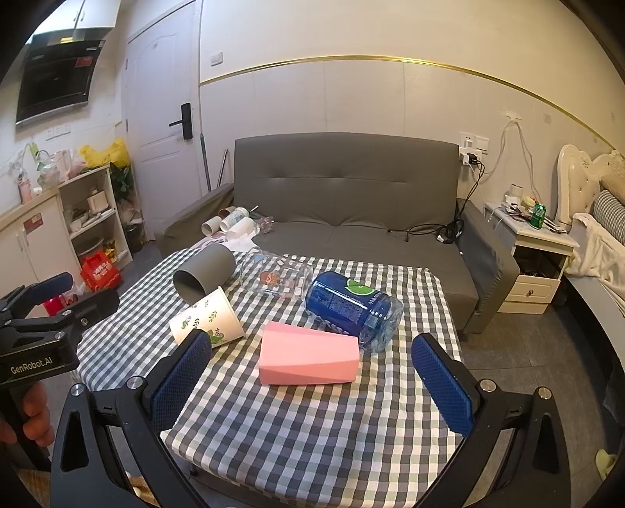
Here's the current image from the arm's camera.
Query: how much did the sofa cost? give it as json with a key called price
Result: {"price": "can't tell from the photo"}
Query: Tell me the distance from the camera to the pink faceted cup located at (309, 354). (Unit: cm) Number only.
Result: 21.7
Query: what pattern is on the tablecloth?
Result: dark and white checks
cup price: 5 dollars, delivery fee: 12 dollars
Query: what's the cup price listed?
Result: the cup price is 5 dollars.
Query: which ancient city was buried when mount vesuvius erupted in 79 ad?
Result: pompeii
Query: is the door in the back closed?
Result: yes, the door is closed.
